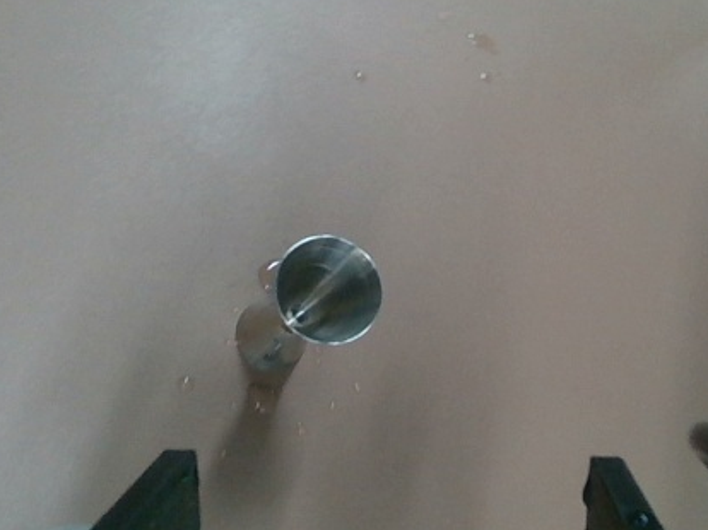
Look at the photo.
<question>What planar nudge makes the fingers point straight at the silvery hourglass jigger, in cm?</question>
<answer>left by 3.9; up by 2.3</answer>
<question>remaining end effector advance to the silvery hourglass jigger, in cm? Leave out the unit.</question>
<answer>13.3</answer>
